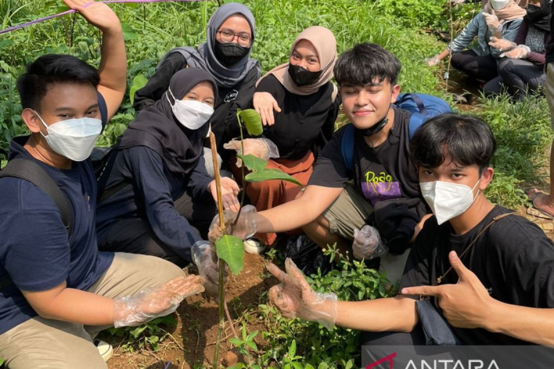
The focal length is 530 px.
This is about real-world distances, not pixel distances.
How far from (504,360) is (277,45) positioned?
11.2ft

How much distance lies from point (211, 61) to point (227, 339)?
6.06 ft

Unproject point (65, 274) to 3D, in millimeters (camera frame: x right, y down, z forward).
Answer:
(-856, 366, 2129)

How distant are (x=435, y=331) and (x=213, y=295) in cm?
124

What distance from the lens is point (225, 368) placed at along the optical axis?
2594 mm

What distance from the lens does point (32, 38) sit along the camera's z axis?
466cm

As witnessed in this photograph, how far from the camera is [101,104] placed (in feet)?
8.36

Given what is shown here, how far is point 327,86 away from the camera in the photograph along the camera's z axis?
3.58 meters

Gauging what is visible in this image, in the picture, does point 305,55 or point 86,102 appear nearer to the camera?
point 86,102

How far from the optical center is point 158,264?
2.83 m

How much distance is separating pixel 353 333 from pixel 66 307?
1.30m

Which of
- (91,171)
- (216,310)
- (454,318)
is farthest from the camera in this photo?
(216,310)

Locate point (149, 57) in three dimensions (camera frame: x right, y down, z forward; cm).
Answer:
(-106, -106, 439)

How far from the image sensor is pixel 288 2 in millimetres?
5781

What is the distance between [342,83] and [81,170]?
4.53 feet

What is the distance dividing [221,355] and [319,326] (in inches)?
21.2

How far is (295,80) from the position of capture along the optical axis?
3404 mm

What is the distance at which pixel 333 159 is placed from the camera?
9.94ft

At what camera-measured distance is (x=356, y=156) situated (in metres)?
2.94

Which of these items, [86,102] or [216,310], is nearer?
[86,102]

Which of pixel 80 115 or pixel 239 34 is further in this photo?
pixel 239 34

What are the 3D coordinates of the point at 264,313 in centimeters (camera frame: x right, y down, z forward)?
(-7, 70, 285)

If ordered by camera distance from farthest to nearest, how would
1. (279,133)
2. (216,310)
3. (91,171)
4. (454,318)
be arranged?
(279,133) → (216,310) → (91,171) → (454,318)
